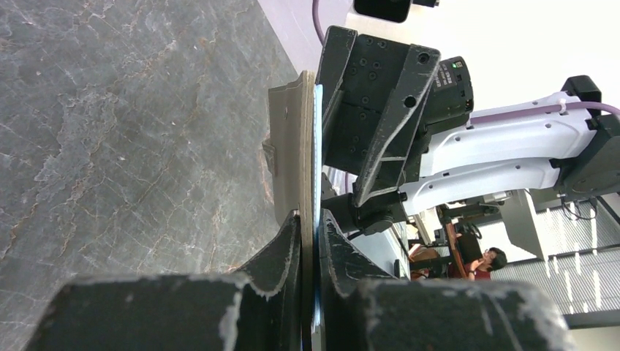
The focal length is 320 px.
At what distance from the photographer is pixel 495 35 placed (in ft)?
1.916

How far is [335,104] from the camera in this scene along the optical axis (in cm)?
22.2

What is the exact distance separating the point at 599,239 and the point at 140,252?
560.1 cm

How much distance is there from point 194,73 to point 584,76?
17.69 inches

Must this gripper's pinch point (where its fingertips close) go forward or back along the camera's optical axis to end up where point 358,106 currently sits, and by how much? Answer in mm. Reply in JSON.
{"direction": "forward", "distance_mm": 88}

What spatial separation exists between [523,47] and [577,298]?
15.533ft

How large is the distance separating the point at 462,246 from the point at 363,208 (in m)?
3.169

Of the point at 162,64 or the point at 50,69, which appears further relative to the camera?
the point at 162,64

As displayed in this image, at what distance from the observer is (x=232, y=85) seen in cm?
42.8

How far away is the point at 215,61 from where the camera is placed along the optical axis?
0.407 meters

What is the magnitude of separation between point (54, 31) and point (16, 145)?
9.9cm

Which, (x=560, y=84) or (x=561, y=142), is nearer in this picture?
(x=561, y=142)

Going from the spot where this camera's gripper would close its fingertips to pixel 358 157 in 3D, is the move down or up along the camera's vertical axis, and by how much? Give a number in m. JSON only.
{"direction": "up", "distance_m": 0.033}

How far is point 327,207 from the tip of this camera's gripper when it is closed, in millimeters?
358

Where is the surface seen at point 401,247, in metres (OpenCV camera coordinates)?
(0.278, 0.229, 1.015)

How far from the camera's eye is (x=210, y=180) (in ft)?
1.094

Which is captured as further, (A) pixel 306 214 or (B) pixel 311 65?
(B) pixel 311 65

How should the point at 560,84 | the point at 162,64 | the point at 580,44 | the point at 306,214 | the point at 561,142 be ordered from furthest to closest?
1. the point at 560,84
2. the point at 580,44
3. the point at 561,142
4. the point at 162,64
5. the point at 306,214

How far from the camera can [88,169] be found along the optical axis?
0.738 feet

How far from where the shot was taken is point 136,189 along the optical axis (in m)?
0.254

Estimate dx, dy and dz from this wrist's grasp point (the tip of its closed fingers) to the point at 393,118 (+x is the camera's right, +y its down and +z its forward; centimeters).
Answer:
(5.2, -5.5, 5.0)

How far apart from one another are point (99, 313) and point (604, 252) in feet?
18.506

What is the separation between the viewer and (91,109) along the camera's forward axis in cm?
23.9

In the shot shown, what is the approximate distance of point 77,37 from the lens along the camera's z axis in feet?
0.808

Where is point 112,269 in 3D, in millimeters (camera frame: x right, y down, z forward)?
(-142, 65, 219)

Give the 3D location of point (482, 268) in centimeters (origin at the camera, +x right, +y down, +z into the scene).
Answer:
(173.4, 95.9, 326.0)

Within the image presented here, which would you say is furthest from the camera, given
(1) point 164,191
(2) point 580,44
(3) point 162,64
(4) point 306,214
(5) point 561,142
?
(2) point 580,44
